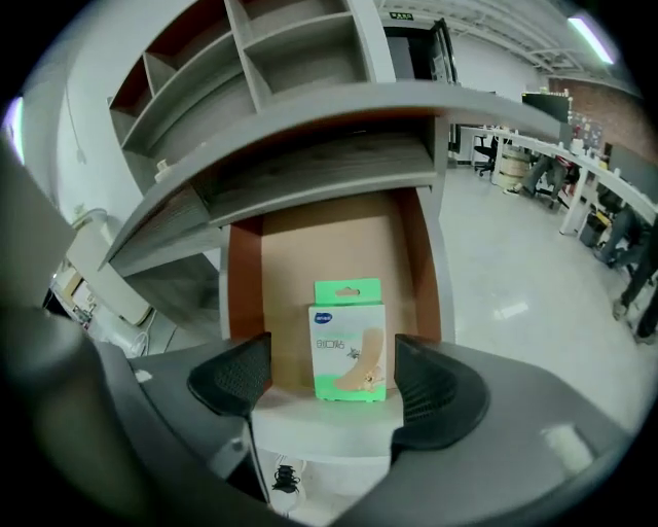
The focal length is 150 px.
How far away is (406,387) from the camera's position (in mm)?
70

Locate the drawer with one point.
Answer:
(307, 246)

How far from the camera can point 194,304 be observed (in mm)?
609

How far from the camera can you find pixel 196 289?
2.078 ft

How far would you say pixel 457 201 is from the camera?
1.34 m
